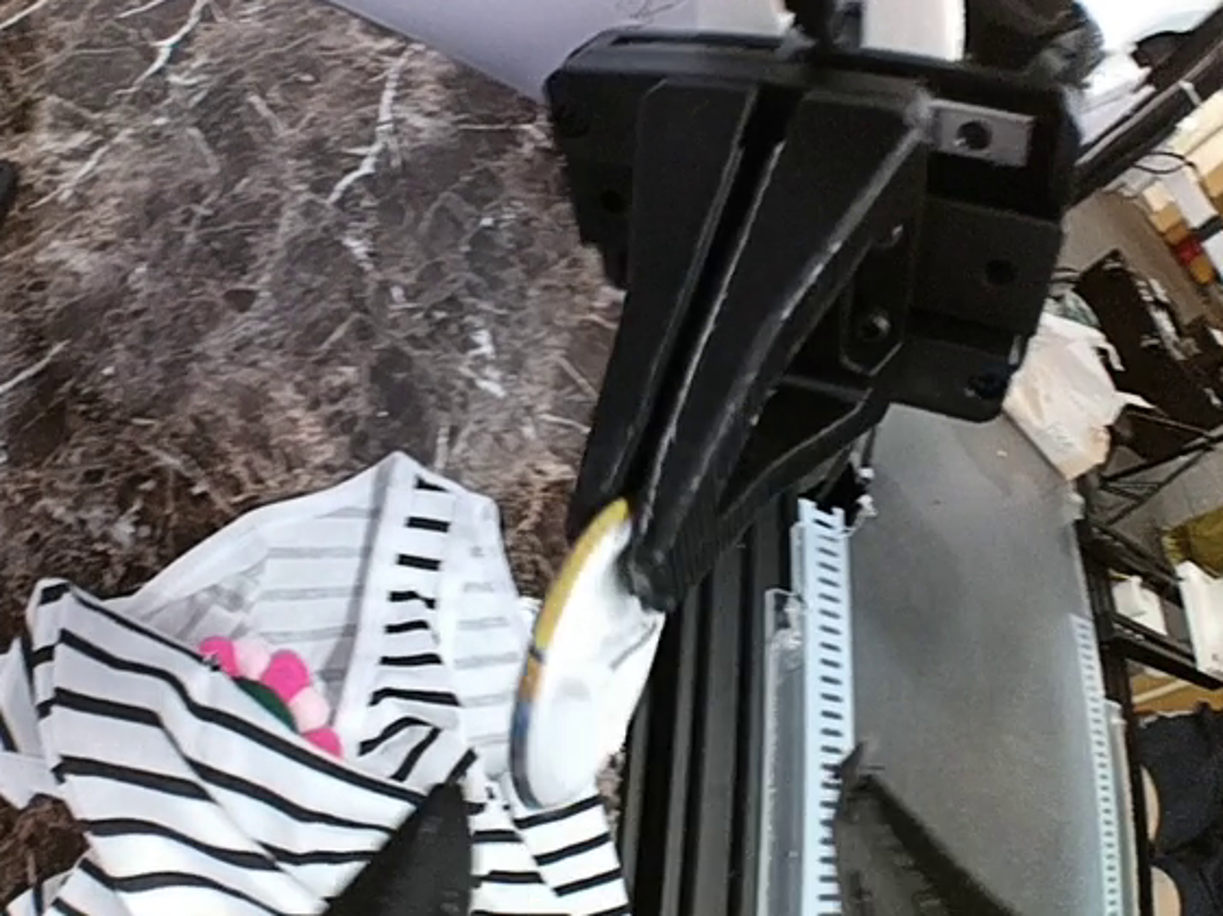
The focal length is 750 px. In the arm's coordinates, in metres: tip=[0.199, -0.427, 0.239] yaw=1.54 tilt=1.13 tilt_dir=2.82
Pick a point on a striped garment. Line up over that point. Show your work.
Striped garment: pixel (227, 829)
Where the gripper would land: (373, 851)
Offset right in the picture ~ -0.051 m
Offset up in the picture ~ -0.004 m
Picture right, in the arm's axes = (cos(yaw), sin(yaw)) = (cos(1.54), sin(1.54)) = (0.031, 1.000)
Picture up, in the arm's axes = (-sin(yaw), cos(yaw)) = (-1.000, 0.031)
Move = offset right * picture right + offset up * picture up = -0.051 * (0.031, 1.000) + (-0.004) * (-1.000, 0.031) = (0.002, -0.051) m
New position = tip + move = (0.199, -0.427) + (0.002, -0.051) = (0.201, -0.478) m
Distance to move = sqrt(0.002**2 + (-0.051)**2) = 0.051 m
Lined up to begin with (within 0.02 m)? 0.051 >= 0.02, so no
